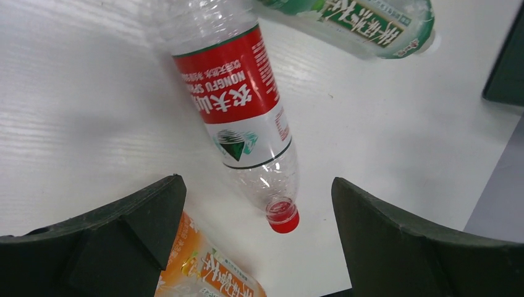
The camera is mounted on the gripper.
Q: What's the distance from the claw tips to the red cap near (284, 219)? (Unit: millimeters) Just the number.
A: 126
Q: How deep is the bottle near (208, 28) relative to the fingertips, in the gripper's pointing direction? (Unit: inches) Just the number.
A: 2.7
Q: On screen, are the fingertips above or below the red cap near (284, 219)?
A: Above.
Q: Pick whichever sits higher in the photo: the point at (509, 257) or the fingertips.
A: The fingertips.
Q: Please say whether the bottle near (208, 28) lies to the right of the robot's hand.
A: No.
